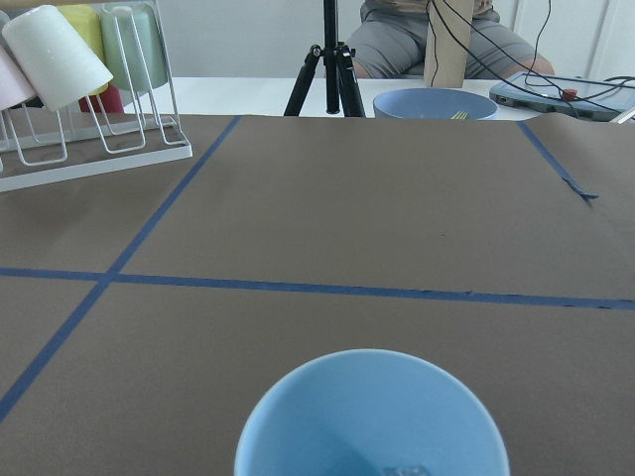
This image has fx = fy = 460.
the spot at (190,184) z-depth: 0.492 metres
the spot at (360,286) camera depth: 0.341 metres
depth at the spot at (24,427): 0.245 metres
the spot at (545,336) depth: 0.294 metres
